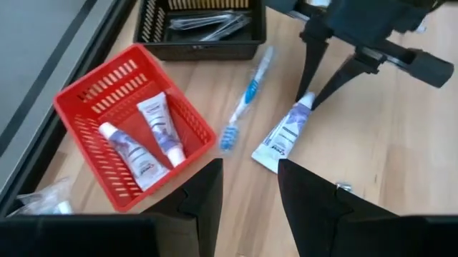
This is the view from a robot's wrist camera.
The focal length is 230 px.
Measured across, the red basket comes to 11.3 cm.
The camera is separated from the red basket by 28.8 cm.
